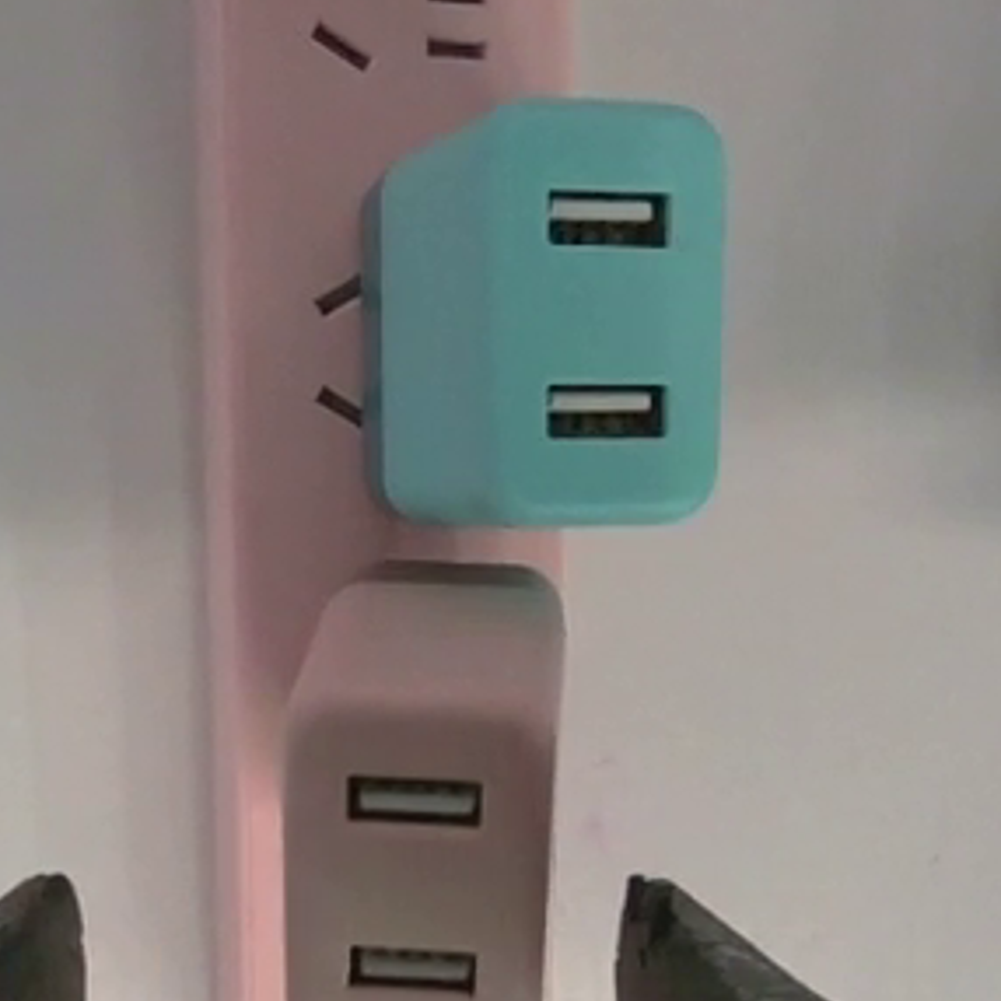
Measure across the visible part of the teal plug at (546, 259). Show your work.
Physical size ≈ 3.9 cm
Edge pixels: (546, 103), (546, 526)
Size in the image = 526 − 103 = 423 px
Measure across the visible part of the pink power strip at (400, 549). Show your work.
Physical size ≈ 4.4 cm
Edge pixels: (211, 549), (558, 549)
Size in the image = 558 − 211 = 347 px
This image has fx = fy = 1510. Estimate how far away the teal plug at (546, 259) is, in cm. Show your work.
Distance from the camera = focal length × physical size ÷ size in the image = 1510 × 3.9 ÷ 423 = 13.9 cm
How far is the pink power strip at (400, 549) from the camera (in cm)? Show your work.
Distance from the camera = focal length × physical size ÷ size in the image = 1510 × 4.4 ÷ 347 = 19.1 cm
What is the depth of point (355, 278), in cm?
17.9
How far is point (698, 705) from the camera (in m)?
0.236
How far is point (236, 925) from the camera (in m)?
0.201
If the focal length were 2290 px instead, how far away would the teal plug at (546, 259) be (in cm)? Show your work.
Distance from the camera = focal length × physical size ÷ size in the image = 2290 × 3.9 ÷ 423 = 21.1 cm
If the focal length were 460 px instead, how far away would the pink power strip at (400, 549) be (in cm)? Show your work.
Distance from the camera = focal length × physical size ÷ size in the image = 460 × 4.4 ÷ 347 = 5.8 cm
